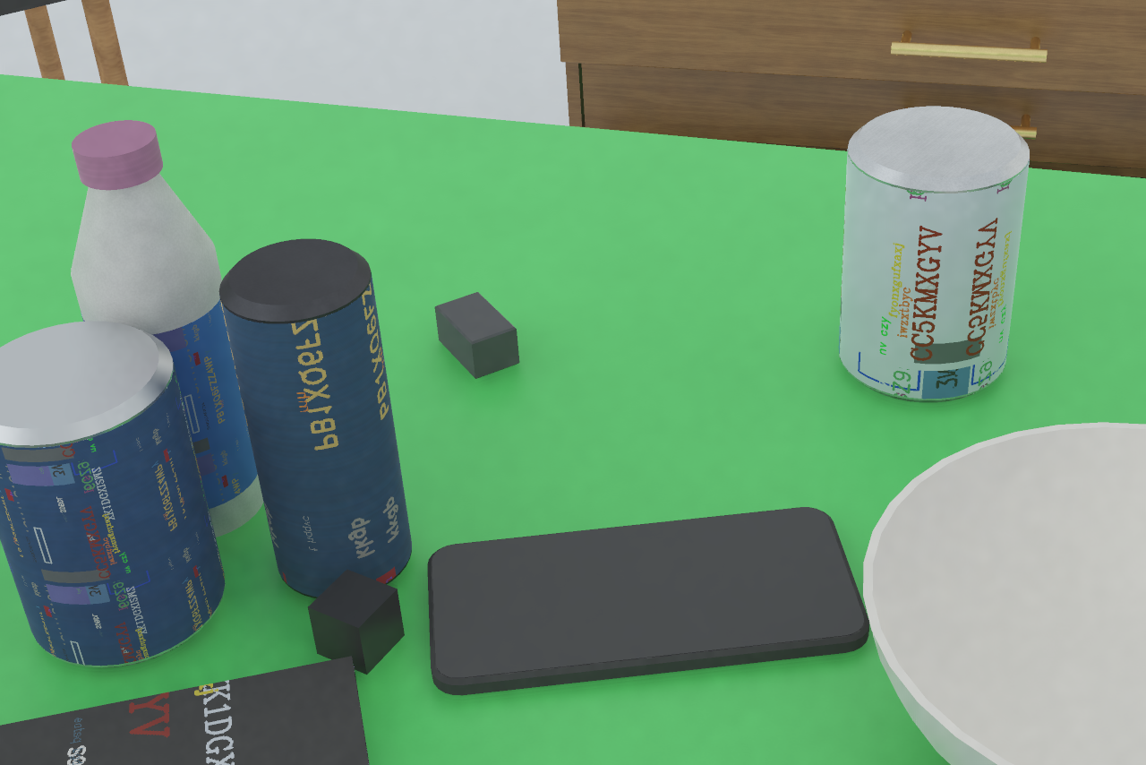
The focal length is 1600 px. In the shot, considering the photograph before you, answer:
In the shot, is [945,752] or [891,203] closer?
[945,752]

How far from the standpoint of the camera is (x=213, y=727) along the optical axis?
0.552 meters

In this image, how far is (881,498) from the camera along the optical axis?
0.649 metres

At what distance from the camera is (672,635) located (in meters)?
0.579

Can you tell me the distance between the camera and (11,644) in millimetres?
607

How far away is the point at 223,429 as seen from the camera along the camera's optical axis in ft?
2.071

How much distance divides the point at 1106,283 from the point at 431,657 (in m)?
0.392

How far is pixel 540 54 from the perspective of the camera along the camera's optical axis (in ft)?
8.413

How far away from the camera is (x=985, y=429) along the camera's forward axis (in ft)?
2.239

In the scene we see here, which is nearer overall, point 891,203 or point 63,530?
point 63,530

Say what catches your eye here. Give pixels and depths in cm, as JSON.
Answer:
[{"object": "can", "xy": [103, 495], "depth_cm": 54.7}, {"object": "bottle", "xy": [165, 298], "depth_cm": 58.9}]

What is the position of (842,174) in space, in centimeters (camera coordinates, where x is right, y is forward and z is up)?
(14.8, 87.8, 11.4)

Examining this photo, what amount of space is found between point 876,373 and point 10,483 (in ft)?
1.181

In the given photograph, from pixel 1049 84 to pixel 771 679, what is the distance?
0.940 m

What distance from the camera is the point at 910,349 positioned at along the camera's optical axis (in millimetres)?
682

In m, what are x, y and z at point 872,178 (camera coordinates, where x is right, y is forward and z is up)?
(0.122, 0.651, 0.083)

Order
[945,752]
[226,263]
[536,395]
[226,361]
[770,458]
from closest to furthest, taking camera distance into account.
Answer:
1. [945,752]
2. [226,361]
3. [770,458]
4. [536,395]
5. [226,263]

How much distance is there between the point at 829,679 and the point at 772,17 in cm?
93.9
